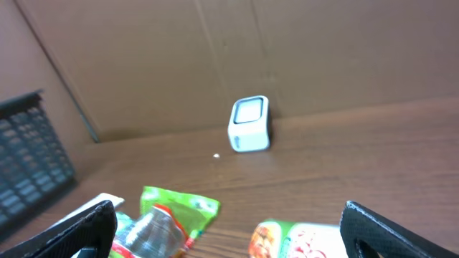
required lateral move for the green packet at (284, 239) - Right
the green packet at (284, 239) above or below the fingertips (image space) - Below
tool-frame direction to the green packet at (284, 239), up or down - Down
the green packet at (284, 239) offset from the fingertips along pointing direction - 0.086 metres
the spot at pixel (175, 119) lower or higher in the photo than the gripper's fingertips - Higher
